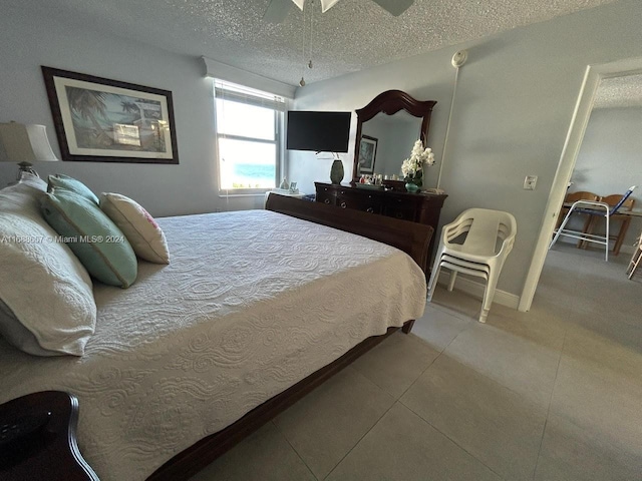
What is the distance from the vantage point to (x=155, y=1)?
1.96m

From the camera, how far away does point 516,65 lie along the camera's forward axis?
2.05m

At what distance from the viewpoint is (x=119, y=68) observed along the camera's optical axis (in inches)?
102

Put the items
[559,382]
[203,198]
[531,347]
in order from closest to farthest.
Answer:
[559,382] < [531,347] < [203,198]

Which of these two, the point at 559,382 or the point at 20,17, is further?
the point at 20,17

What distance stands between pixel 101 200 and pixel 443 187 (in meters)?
2.76

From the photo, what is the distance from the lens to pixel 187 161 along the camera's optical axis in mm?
3242

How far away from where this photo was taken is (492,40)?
6.98 ft

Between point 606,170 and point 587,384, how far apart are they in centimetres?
477

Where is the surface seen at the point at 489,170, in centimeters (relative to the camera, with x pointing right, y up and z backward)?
(158, 65, -228)

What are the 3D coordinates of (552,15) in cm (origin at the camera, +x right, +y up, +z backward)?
(174, 169, -183)

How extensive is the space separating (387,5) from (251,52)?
2.04m

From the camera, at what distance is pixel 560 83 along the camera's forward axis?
6.16 ft

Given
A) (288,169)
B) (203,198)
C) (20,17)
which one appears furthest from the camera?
(288,169)

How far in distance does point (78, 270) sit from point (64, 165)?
2.63 meters

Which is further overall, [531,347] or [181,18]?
[181,18]

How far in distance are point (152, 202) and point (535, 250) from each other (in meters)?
4.16

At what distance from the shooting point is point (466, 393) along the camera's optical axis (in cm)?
136

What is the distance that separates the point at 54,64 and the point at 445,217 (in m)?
4.13

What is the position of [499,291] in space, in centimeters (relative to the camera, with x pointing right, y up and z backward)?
(172, -49, -235)

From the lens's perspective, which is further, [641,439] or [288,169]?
[288,169]

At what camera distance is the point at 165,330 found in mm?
741

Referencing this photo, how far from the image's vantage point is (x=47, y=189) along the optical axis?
108 cm
